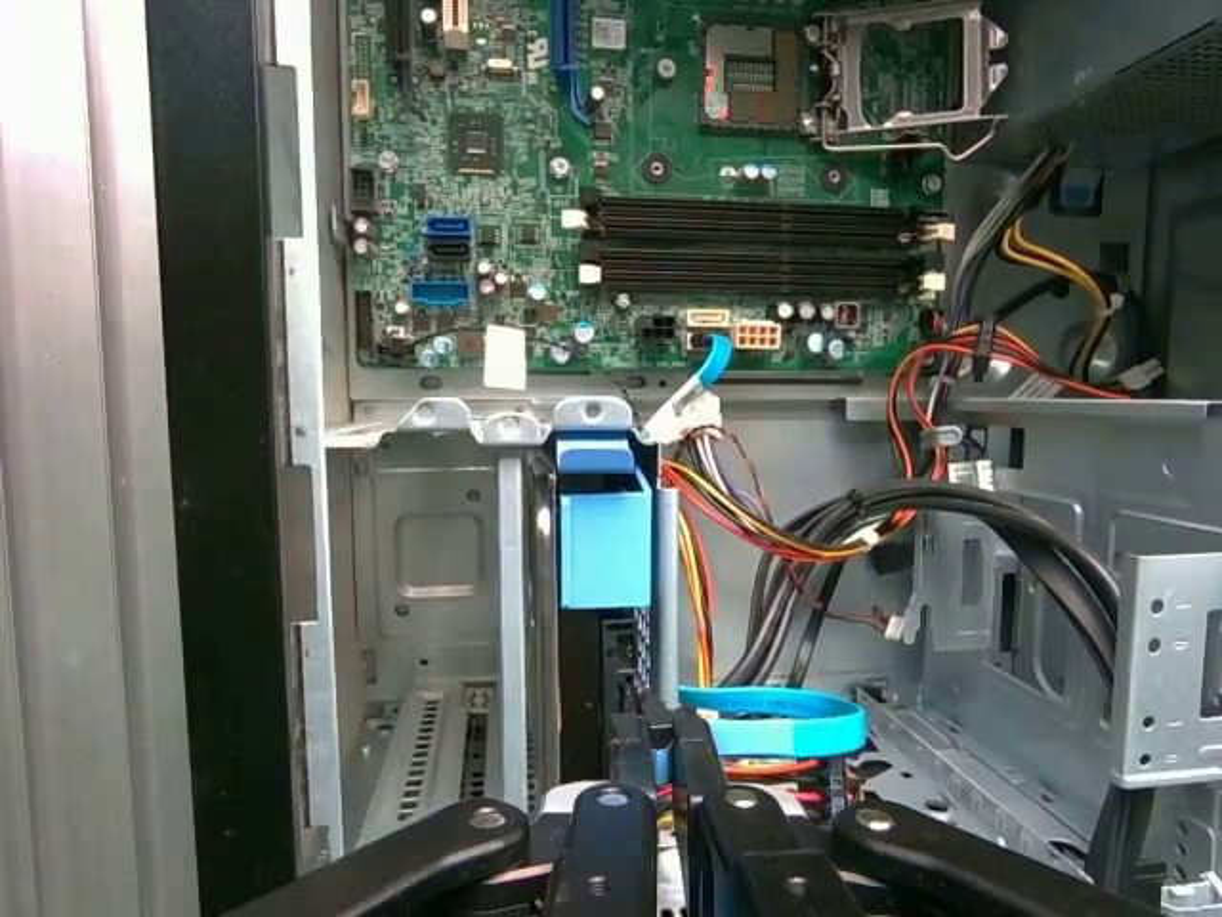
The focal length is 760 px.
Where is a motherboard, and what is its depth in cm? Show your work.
Position in the image: (592, 176)
Endpoints: (350, 186), (942, 186)
Span in pixels = 942 - 350 = 592 px
Real span ≈ 24.2 cm
Distance = focal length · real span / span in pixels = 760 · 24.2 / 592 = 31.1 cm
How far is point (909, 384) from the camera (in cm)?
31.4
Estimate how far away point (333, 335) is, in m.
0.272
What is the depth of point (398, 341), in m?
0.294
